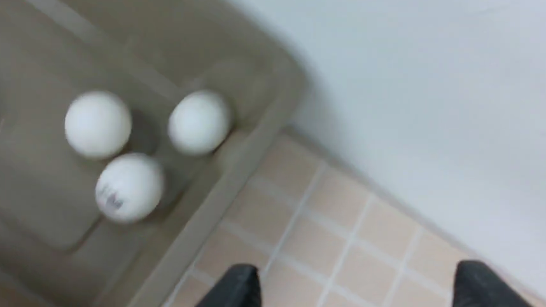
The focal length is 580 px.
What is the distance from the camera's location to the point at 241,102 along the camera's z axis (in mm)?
413

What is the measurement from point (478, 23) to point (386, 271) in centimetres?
23.3

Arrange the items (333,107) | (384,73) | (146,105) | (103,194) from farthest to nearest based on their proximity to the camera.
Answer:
(146,105) → (333,107) → (103,194) → (384,73)

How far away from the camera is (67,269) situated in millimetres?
393

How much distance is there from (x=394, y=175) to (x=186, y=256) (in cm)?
18.7

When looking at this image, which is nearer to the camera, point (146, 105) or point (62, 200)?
point (62, 200)

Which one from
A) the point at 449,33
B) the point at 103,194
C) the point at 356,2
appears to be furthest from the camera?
the point at 103,194

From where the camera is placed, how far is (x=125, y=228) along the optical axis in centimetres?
40.9

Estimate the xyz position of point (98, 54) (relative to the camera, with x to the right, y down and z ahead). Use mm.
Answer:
(-125, -72, 437)

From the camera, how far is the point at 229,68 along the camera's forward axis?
39.4 cm

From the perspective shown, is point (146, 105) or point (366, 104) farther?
point (146, 105)

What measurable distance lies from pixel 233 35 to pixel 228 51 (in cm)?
1.6

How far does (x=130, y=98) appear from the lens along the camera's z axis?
434 mm

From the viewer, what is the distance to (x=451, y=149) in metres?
0.373

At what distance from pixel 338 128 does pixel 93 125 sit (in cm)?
16.8

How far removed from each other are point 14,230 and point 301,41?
0.720 ft

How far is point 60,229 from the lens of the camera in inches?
15.69

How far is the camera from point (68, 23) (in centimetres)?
43.6

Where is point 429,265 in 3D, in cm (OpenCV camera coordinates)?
(12.7, 9.1, 45.8)

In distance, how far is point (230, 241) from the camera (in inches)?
16.73

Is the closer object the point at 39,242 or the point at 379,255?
the point at 39,242

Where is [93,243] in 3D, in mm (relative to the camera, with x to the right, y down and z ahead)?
(-118, 60, 401)

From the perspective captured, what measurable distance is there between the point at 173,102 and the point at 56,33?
0.303 feet
